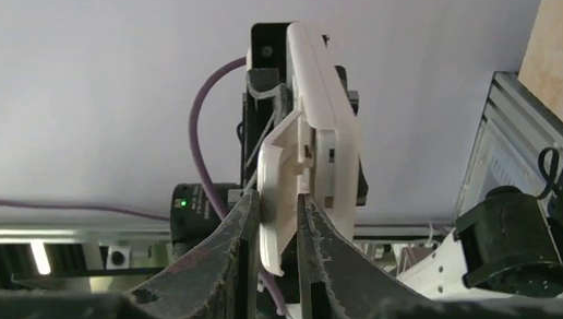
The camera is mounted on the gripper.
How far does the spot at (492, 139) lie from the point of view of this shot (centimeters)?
68

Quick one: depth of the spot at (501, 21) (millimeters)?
626

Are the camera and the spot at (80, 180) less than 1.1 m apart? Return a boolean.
True

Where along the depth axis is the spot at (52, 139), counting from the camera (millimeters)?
718

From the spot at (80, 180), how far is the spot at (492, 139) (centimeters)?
64

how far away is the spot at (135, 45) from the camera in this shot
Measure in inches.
25

